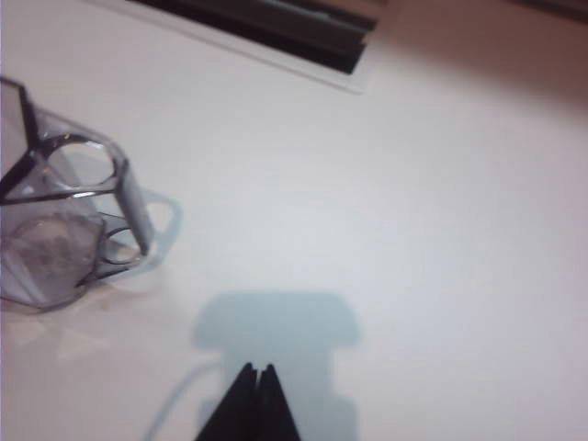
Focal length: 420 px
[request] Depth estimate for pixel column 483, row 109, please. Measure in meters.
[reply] Roughly 0.30 meters from the viewpoint.
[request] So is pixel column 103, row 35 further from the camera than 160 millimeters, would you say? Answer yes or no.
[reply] Yes.
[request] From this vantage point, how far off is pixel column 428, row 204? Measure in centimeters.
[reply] Depth: 27 centimeters.
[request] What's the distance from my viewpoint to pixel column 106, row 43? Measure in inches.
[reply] I'd estimate 12 inches.
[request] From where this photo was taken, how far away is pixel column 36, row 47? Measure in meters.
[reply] 0.31 meters.
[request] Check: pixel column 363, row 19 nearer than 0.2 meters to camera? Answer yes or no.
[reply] No.
